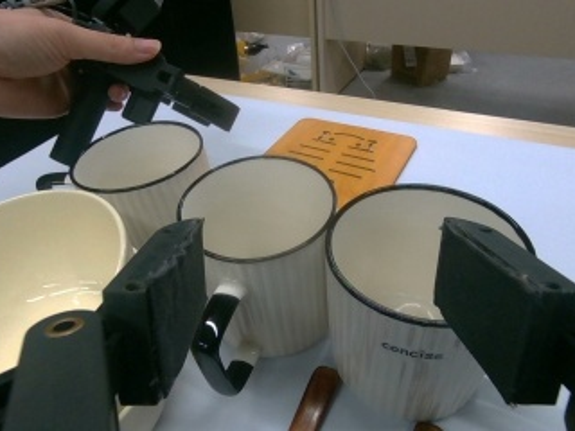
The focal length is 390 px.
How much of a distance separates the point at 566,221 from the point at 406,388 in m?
0.222

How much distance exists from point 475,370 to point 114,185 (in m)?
0.264

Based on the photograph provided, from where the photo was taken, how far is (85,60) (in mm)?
288

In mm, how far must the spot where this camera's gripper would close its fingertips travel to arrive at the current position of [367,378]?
112

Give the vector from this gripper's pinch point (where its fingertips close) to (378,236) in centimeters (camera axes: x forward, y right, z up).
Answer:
(11.0, 4.3, -0.5)

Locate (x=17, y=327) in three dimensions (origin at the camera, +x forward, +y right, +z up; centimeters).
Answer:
(21.2, -14.9, -6.2)

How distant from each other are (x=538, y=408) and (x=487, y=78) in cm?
219.1

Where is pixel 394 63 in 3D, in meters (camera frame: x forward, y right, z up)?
(2.077, 0.569, 0.809)

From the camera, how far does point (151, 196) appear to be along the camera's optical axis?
0.235 meters

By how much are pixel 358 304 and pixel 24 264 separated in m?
0.182

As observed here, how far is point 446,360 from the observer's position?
0.521 feet

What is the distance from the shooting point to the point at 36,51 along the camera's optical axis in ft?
0.820

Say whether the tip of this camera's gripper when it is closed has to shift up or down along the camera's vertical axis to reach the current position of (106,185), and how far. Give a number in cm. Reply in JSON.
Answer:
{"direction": "up", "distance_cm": 2.9}

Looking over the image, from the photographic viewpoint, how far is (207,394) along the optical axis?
229 mm

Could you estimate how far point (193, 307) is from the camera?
9.0 centimetres

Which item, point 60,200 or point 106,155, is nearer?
point 60,200

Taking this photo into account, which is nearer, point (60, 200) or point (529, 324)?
point (529, 324)

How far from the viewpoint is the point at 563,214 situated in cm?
31.5

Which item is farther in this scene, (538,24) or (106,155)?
(538,24)

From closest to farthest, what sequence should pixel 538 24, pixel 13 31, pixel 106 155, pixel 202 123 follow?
pixel 13 31, pixel 106 155, pixel 202 123, pixel 538 24

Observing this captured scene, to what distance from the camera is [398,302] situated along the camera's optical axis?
0.835 ft

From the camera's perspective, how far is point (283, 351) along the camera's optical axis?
233 millimetres

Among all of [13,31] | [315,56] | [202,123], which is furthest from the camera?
[315,56]

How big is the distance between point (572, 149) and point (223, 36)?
1.367m

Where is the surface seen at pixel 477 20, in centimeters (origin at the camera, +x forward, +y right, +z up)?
(142.8, 69.6, 71.7)

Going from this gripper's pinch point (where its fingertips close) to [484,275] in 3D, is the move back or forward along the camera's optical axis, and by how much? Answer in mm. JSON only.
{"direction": "back", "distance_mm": 34}
